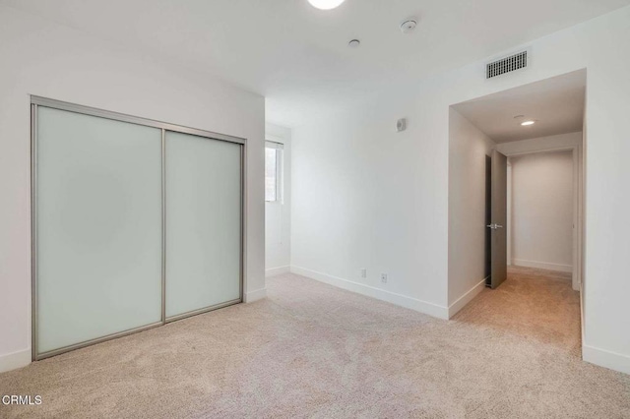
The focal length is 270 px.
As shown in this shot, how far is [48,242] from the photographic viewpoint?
218 cm

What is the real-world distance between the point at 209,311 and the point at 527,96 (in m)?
4.02

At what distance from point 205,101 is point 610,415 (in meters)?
4.04

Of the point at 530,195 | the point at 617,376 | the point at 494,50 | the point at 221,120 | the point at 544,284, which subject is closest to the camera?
the point at 617,376

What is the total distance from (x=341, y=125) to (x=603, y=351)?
3.55 m

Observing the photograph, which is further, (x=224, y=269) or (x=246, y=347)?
(x=224, y=269)

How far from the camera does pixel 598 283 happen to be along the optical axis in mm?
2080

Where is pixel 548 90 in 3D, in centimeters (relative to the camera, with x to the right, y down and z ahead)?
(217, -110, 255)

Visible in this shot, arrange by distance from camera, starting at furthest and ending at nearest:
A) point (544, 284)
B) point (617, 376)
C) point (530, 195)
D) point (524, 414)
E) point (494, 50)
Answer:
point (530, 195) → point (544, 284) → point (494, 50) → point (617, 376) → point (524, 414)

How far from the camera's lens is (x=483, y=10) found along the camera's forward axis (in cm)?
201

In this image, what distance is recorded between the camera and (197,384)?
73.2 inches

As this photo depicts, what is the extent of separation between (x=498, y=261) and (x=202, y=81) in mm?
4729

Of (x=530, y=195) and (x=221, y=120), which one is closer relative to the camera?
(x=221, y=120)

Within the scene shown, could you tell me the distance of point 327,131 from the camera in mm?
4312

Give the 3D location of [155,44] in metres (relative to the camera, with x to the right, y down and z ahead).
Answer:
(-1.44, -1.48, 2.47)

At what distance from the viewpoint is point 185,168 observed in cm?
295

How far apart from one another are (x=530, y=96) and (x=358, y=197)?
2.10 meters

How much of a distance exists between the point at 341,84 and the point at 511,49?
166 centimetres

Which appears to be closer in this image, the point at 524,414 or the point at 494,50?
the point at 524,414

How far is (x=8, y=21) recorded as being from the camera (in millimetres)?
1976

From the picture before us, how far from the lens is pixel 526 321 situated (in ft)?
9.48

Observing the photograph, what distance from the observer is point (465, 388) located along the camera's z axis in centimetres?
182

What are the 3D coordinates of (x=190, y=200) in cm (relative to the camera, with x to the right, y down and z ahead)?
(-136, -10, 299)
